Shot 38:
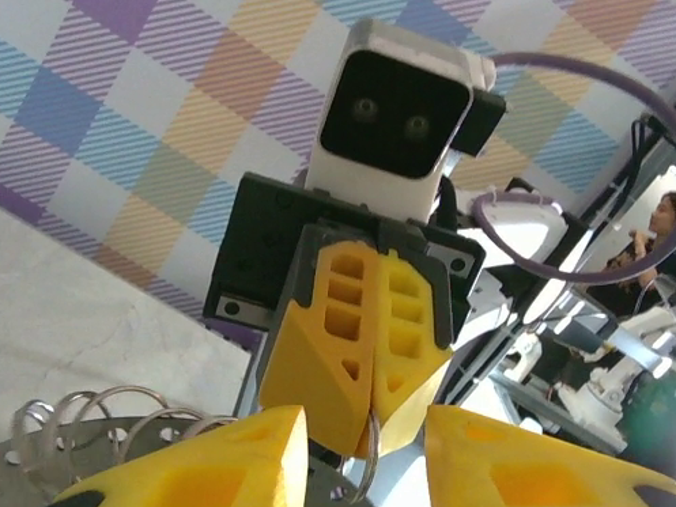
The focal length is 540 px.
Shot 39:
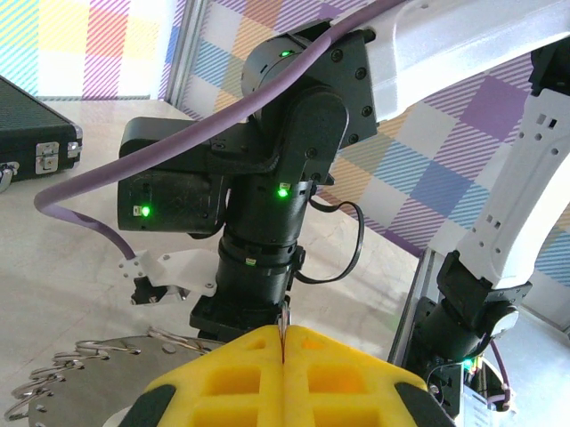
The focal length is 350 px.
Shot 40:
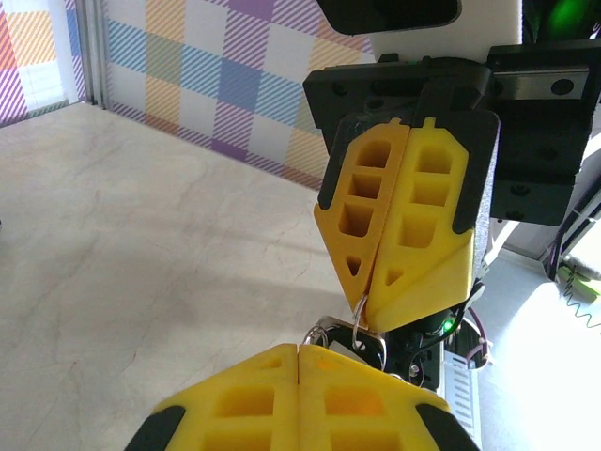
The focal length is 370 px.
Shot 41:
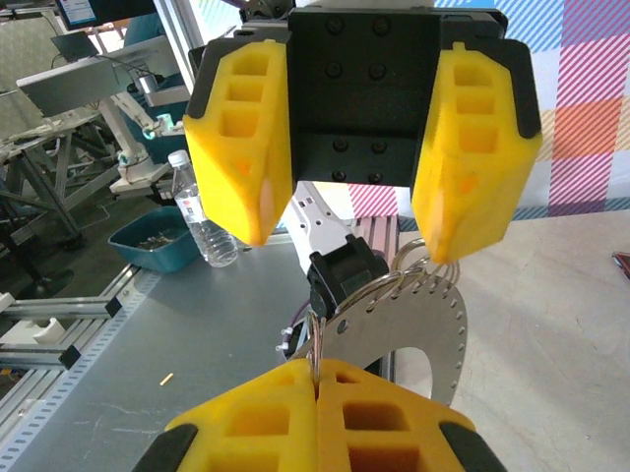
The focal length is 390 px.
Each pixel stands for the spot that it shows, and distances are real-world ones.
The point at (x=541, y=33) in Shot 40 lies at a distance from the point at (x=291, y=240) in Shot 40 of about 441 mm.
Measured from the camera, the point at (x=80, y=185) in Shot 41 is 3630 mm away.
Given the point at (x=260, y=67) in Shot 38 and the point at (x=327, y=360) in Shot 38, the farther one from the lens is the point at (x=260, y=67) in Shot 38.
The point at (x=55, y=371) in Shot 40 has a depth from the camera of 350 mm.
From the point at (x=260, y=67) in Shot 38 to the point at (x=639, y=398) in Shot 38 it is 1139 mm.
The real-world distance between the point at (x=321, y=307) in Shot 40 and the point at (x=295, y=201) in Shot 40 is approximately 248 mm.
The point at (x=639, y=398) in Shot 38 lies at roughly 1234 mm from the camera.
